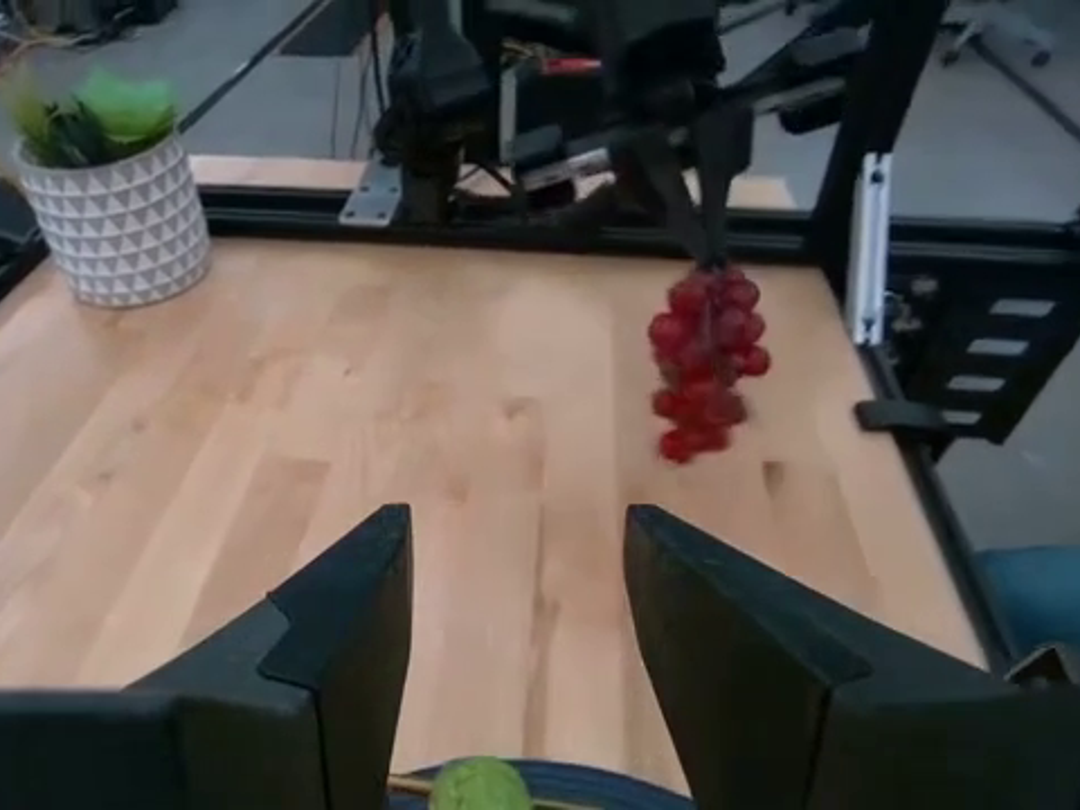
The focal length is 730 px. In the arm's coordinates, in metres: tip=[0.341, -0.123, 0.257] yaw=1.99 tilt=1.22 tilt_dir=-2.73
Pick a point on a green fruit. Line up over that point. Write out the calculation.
Green fruit: pixel (484, 775)
Spot straight below the gripper: below the picture
Offset right in the picture ≈ 0.001 m
Offset up in the picture ≈ 0.012 m
Picture right, in the arm's axes = (cos(yaw), sin(yaw)) = (cos(1.99), sin(1.99)) = (-0.407, 0.913)
Picture up, in the arm's axes = (-sin(yaw), cos(yaw)) = (-0.913, -0.407)
Move = offset right × picture right + offset up × picture up = 0.001 × (-0.407, 0.913) + 0.012 × (-0.913, -0.407) = (-0.011, -0.004) m
New position = tip + move = (0.341, -0.123) + (-0.011, -0.004) = (0.330, -0.127) m
Length of the move = √((-0.011)² + (-0.004)²) = 0.012 m
Lined up before the move (within 0.02 m)? 0.012 < 0.02, so yes
